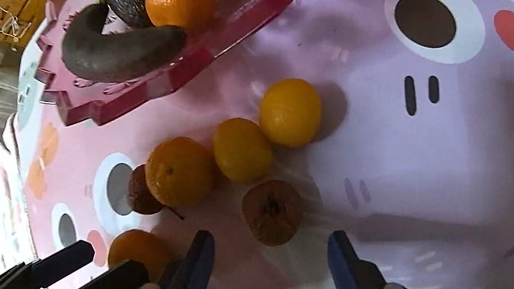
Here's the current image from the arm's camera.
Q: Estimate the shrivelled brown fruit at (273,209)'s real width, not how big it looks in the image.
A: About 3.0 centimetres
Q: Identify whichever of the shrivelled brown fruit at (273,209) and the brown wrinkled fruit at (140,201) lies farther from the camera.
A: The brown wrinkled fruit
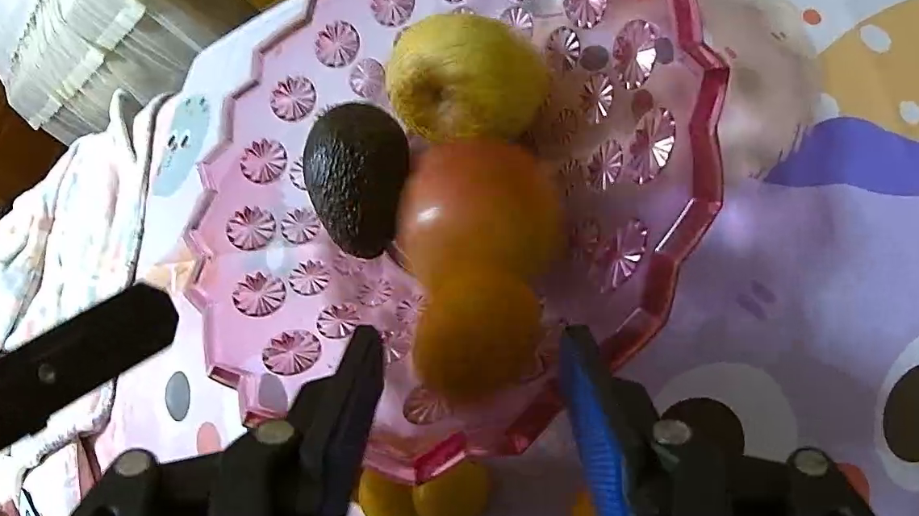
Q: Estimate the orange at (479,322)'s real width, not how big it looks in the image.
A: About 4.0 centimetres
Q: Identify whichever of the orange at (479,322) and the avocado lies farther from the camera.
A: The avocado
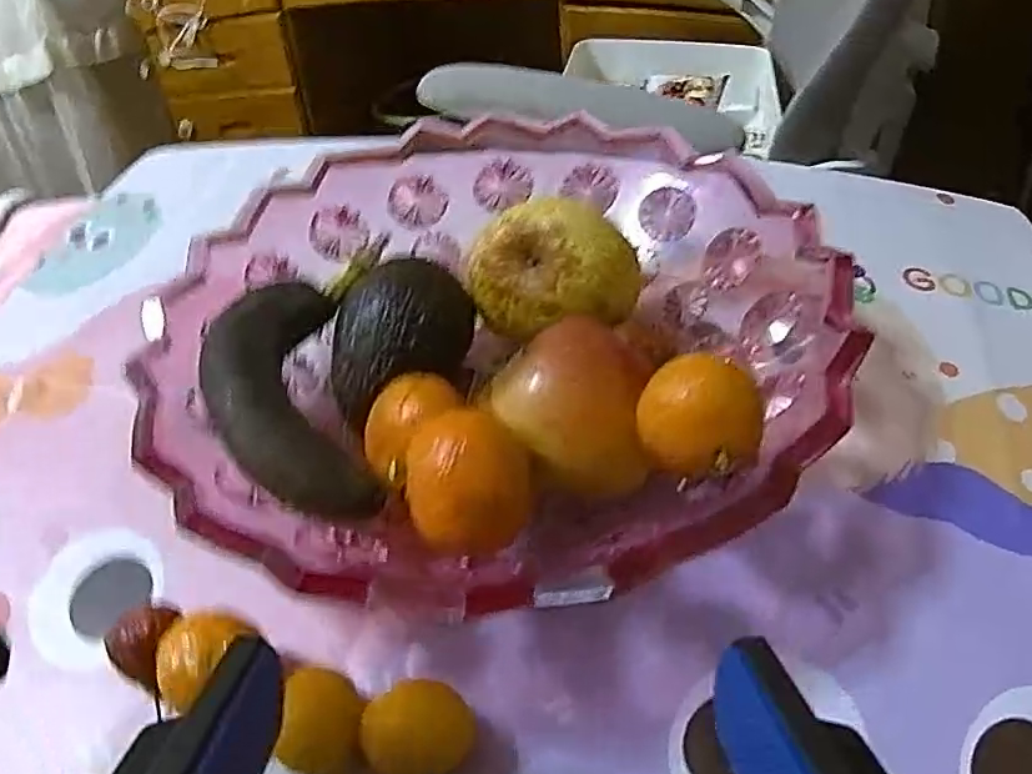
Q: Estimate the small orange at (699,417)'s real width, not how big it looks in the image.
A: About 3.9 centimetres
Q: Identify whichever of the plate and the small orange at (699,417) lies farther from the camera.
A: The plate
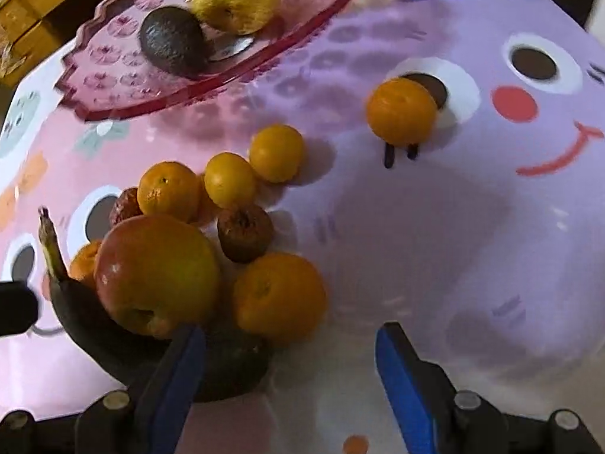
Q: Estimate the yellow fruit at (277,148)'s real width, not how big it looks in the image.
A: About 3.2 centimetres
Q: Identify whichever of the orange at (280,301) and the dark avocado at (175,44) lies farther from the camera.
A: The dark avocado
